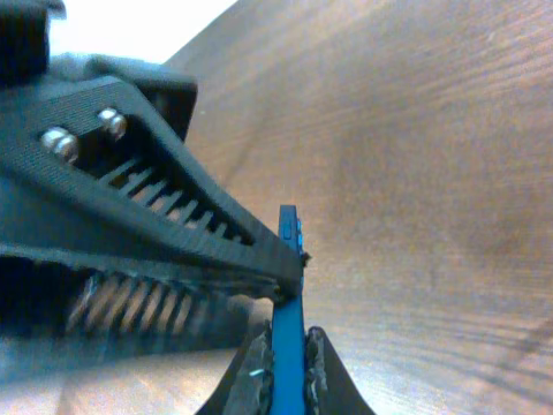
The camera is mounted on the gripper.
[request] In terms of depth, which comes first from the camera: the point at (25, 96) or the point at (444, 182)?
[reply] the point at (25, 96)
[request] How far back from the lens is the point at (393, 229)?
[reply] 24.5 cm
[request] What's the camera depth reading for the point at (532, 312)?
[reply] 17.3 cm
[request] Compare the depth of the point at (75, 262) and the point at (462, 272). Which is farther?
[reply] the point at (462, 272)
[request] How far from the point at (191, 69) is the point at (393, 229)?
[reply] 48.5 cm
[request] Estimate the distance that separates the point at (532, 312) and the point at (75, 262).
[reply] 19.5 cm
